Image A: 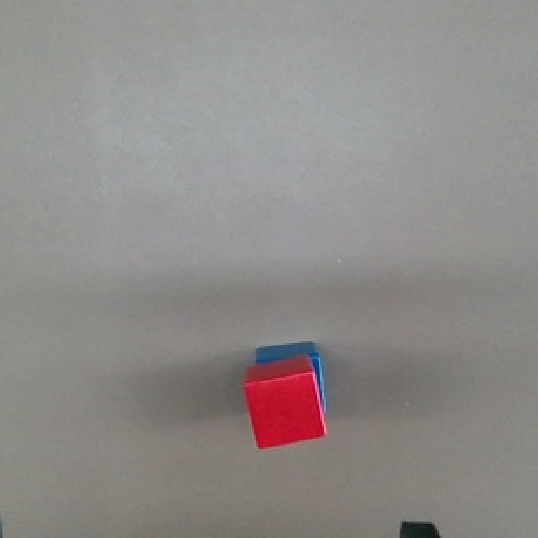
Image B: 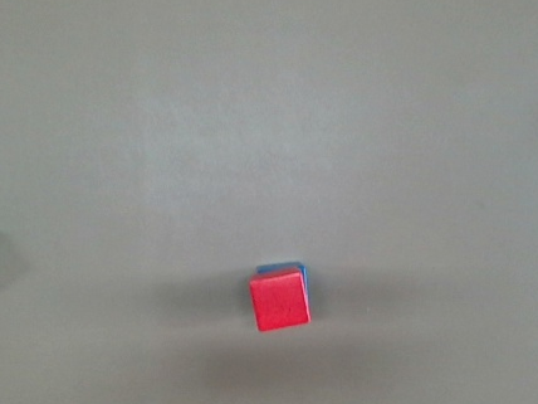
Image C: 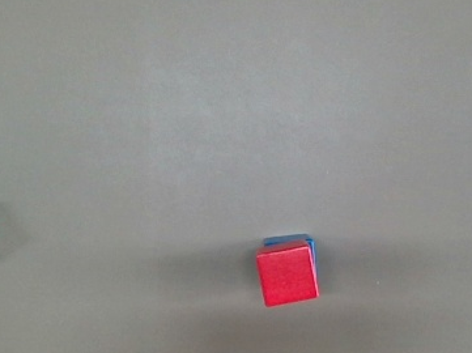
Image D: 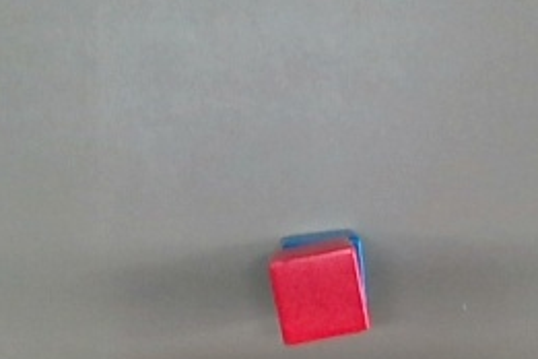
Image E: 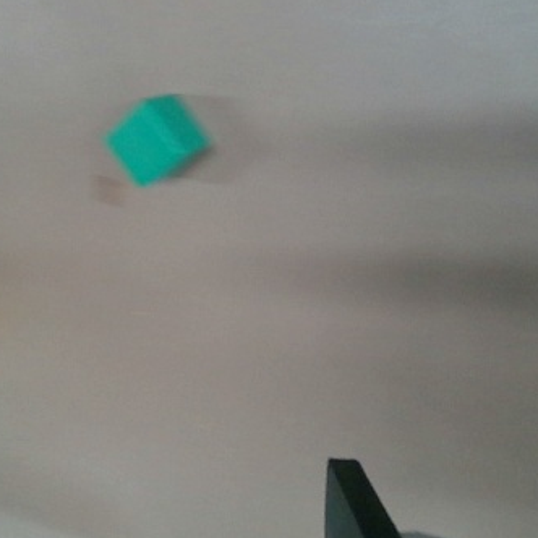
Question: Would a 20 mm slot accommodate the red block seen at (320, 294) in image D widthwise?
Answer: No

